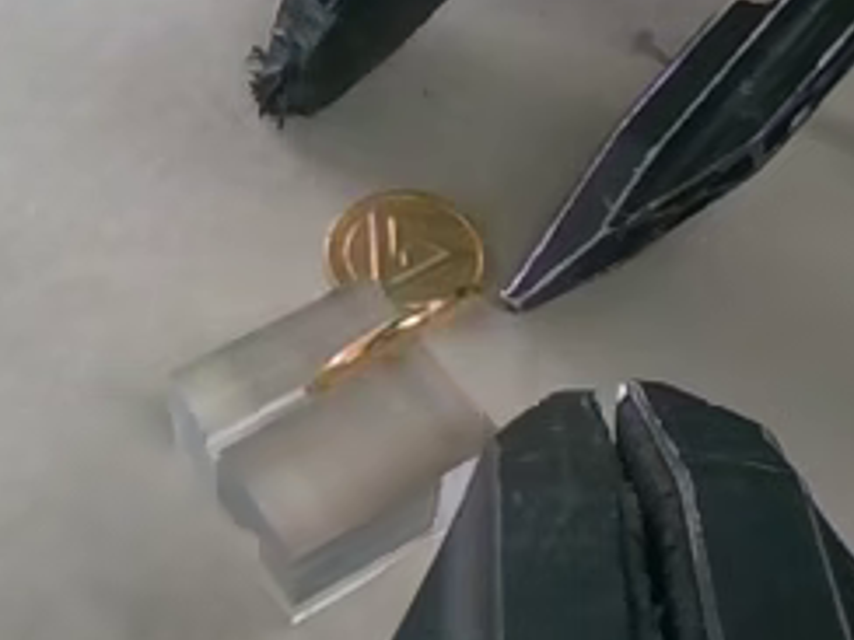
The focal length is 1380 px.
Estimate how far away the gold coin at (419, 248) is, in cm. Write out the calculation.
Actual size: about 2.2 cm
Edges: (327, 248), (484, 248)
Size in pixels = 484 - 327 = 157 px
Distance = focal length * actual size / size in pixels = 1380 * 2.2 / 157 = 19.3 cm
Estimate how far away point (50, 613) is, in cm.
16.0
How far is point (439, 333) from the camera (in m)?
0.189
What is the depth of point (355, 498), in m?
0.155
